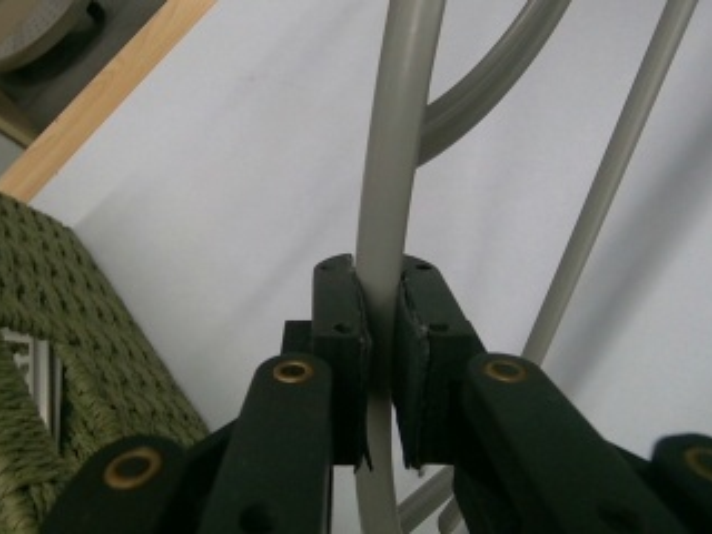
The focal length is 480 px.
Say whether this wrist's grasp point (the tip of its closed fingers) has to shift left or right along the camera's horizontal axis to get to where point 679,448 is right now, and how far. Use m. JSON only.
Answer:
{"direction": "right", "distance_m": 0.038}

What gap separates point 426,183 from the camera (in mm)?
262

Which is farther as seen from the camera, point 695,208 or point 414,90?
point 695,208

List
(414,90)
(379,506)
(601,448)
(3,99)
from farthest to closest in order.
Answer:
1. (3,99)
2. (379,506)
3. (414,90)
4. (601,448)

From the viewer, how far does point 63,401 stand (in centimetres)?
27.2

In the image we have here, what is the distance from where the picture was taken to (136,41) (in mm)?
439

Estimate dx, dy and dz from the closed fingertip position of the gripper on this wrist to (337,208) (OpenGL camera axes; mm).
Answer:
(-13, 41, -160)

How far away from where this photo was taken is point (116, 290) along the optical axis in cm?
30.2

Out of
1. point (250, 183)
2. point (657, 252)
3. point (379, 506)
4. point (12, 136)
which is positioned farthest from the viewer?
point (12, 136)

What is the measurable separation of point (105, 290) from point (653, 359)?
0.289 meters

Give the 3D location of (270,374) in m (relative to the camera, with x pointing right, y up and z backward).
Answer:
(-0.013, -0.016, -0.071)

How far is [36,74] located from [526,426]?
80.03 inches

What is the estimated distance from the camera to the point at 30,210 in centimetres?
29.9

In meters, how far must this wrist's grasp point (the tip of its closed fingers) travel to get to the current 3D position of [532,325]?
0.130

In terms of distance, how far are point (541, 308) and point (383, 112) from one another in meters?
0.156

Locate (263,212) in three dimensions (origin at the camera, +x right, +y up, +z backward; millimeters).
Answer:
(-56, 33, -289)

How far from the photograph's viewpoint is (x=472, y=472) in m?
0.075

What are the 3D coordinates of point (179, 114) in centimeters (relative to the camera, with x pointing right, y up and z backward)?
(-13.1, 11.3, -34.7)

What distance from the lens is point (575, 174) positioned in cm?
23.9

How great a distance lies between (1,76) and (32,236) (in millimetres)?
1894

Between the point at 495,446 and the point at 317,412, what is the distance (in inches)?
0.92

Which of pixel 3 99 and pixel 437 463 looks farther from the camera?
pixel 3 99

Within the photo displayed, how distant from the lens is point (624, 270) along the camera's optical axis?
0.216 m

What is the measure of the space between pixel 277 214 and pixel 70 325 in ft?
0.409

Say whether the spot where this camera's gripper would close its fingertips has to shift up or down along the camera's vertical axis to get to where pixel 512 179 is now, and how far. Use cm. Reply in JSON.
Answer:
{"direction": "up", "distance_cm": 5.2}

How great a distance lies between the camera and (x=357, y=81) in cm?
30.5

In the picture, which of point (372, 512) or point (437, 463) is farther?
point (372, 512)
